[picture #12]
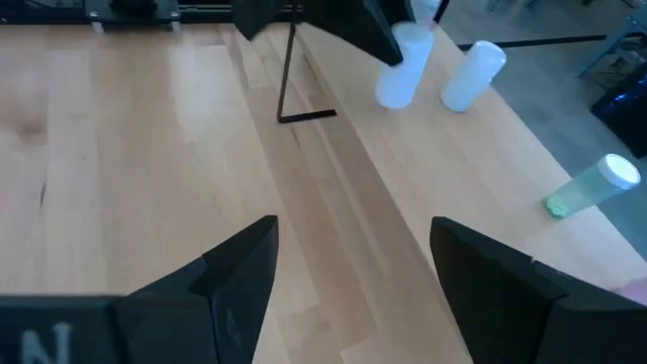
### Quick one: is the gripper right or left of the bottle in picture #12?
left

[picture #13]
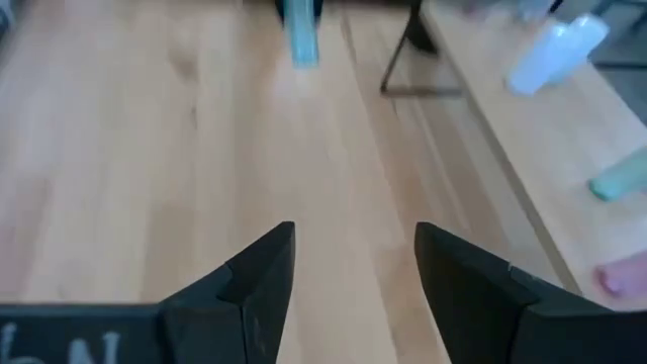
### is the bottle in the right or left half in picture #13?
right

